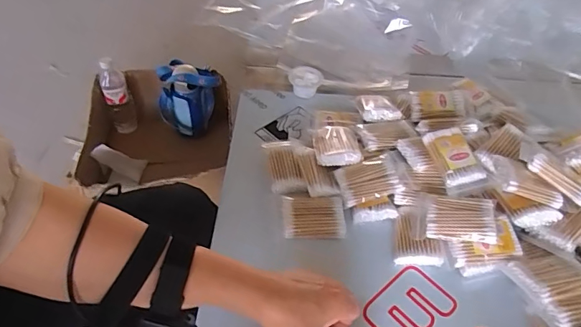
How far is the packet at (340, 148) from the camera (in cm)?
59.5
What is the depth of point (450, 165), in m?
0.542
